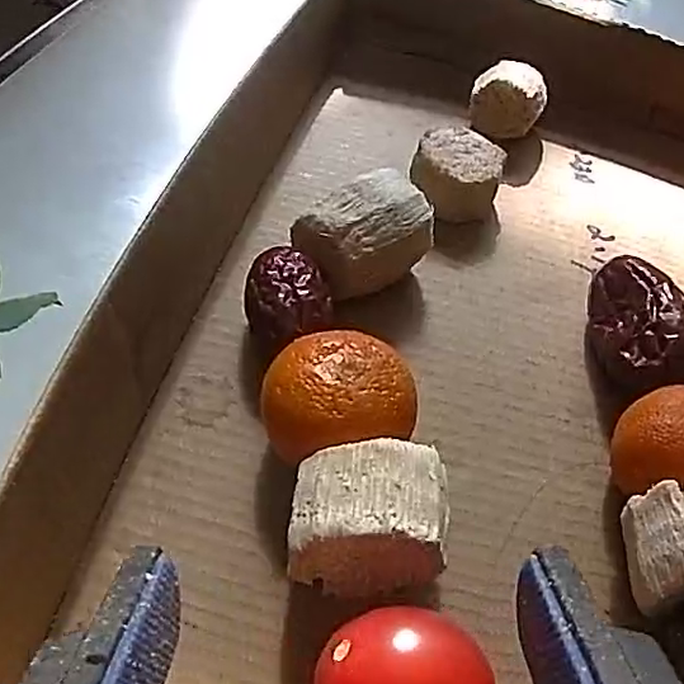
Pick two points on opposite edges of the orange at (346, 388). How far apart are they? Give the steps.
Physical size: about 3.3 cm
Edges: (258, 408), (411, 375)
Apparent size = sqrt((411 - 258)^2 + (408 - 375)^2) = 157 px
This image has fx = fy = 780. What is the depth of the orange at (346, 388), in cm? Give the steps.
Distance from the camera = focal length * physical size / apparent size = 780 * 3.3 / 157 = 16.4 cm
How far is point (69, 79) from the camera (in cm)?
22.4
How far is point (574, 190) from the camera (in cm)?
24.9
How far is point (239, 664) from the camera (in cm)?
14.6
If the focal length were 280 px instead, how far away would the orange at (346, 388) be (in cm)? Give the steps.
Distance from the camera = focal length * physical size / apparent size = 280 * 3.3 / 157 = 5.9 cm
